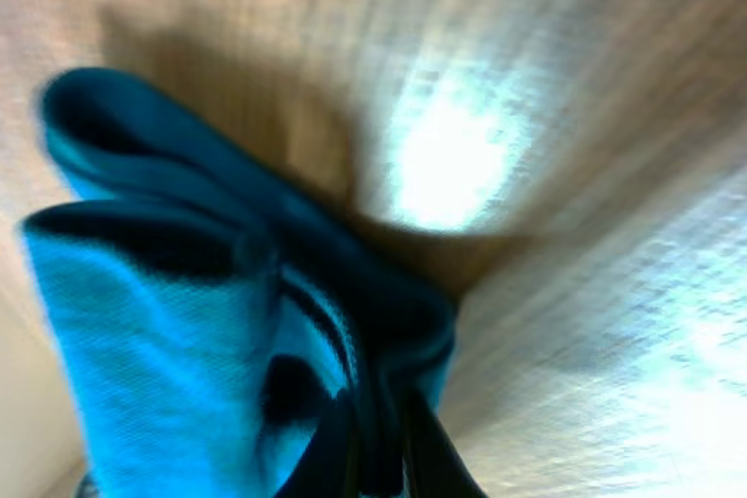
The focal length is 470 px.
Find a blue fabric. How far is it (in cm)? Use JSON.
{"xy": [229, 310], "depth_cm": 8.0}
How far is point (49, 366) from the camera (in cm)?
68.9
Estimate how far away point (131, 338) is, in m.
0.09
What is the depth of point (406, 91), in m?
0.07
